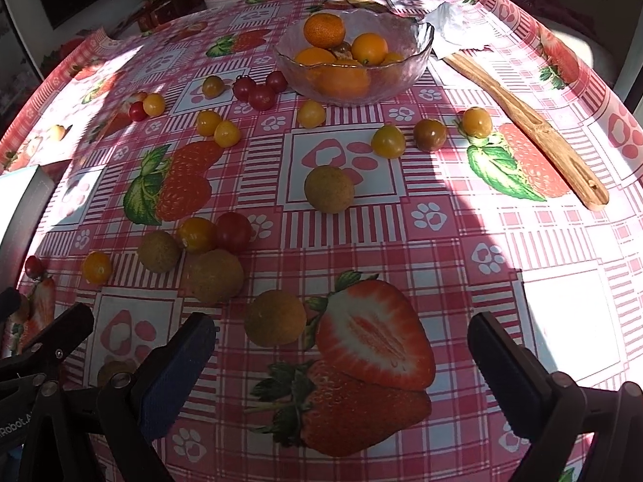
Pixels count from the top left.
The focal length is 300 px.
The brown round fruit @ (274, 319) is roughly 29 millimeters across.
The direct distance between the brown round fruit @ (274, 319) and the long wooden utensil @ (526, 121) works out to 225 millimeters.
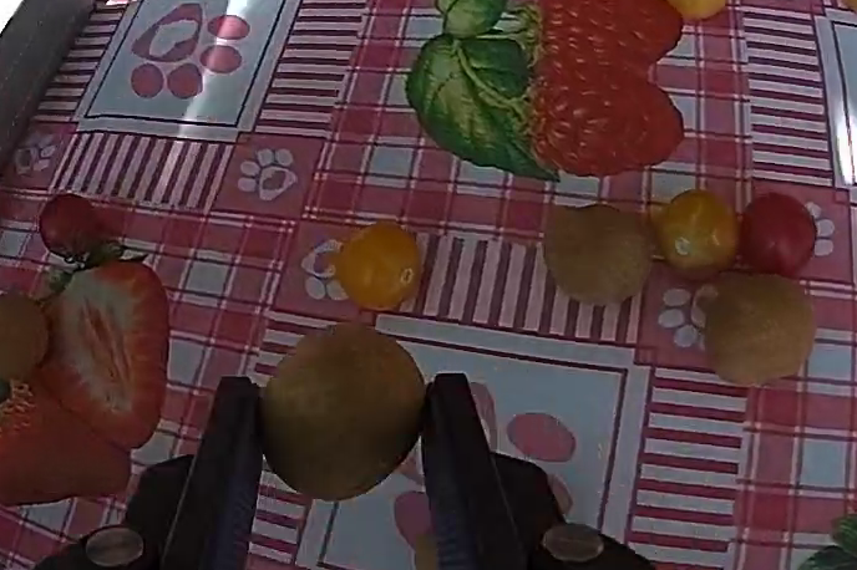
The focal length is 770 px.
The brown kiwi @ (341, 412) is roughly 28 millimeters across.
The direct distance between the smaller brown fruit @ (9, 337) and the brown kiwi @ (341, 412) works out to 138 millimeters.
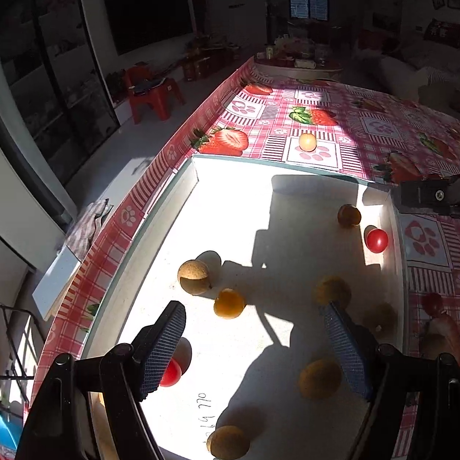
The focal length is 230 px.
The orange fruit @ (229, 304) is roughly 20 millimeters across.
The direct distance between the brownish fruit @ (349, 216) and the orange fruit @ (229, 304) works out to 128 millimeters.
